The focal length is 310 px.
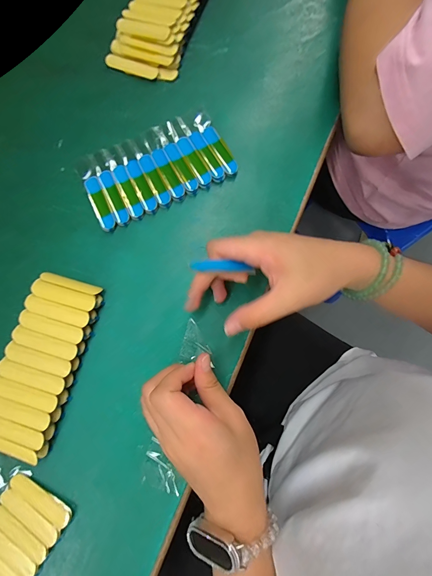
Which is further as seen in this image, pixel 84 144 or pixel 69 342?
pixel 84 144

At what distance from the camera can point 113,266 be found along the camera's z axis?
12.22 inches

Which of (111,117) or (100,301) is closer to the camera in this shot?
(100,301)

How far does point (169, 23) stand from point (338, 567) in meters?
0.489

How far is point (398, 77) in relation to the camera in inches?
9.69

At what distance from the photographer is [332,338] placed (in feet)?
1.757

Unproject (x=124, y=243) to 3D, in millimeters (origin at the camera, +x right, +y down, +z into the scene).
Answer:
(-94, -45, 316)

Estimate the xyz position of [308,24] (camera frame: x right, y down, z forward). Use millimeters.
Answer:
(110, -315, 369)

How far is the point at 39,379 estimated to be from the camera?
0.275 meters

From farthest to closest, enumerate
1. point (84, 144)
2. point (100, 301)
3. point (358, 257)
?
1. point (84, 144)
2. point (100, 301)
3. point (358, 257)

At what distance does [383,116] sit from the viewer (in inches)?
10.57

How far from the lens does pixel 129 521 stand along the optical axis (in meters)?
0.266

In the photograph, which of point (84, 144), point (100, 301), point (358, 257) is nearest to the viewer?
point (358, 257)

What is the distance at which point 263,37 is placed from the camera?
0.368 m

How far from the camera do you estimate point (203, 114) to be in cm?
33.9

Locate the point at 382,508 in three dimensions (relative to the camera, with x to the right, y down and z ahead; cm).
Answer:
(9.5, 12.5, 17.6)

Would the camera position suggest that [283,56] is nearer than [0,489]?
No

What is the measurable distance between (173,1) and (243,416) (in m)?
0.436

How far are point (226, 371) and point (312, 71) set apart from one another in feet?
1.148

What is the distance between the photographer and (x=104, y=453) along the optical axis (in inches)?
11.03

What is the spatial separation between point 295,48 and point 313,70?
0.118 ft

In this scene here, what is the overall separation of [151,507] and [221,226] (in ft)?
0.877

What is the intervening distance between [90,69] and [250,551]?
488 millimetres
